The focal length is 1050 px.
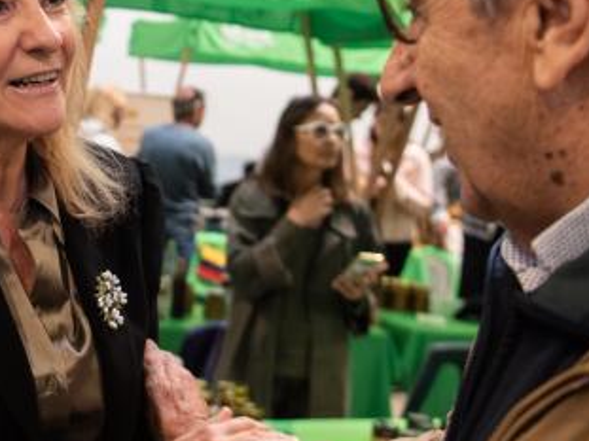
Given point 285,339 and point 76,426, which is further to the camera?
point 285,339

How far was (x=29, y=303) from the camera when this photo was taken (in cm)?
155

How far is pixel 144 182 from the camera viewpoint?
181cm

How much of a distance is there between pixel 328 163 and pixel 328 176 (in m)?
0.10

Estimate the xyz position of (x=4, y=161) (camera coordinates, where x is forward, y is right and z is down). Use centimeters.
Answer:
(164, -46, -9)

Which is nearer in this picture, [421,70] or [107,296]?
[421,70]

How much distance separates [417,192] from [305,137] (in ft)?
10.5

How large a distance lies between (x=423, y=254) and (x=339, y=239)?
141 inches

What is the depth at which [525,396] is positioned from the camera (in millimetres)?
1015

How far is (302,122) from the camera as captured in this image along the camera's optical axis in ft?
14.3

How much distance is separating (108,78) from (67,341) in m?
15.9

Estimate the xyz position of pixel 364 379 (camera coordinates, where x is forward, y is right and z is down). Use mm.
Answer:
(5765, 354, 840)

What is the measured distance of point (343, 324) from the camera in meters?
4.51

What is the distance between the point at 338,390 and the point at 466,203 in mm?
3444

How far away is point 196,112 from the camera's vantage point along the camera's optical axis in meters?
7.37

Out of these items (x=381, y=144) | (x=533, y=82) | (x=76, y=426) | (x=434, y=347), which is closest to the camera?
(x=533, y=82)

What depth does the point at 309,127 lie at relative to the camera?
4.32 metres

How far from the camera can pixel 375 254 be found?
15.2 ft

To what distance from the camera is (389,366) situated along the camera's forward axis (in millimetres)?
5866

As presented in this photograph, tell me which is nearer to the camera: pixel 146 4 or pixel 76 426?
pixel 76 426

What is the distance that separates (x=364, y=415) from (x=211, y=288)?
46.0 inches

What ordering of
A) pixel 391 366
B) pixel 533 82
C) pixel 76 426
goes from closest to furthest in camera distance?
pixel 533 82
pixel 76 426
pixel 391 366

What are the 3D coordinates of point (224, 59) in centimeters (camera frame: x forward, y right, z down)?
(951, -63, -146)
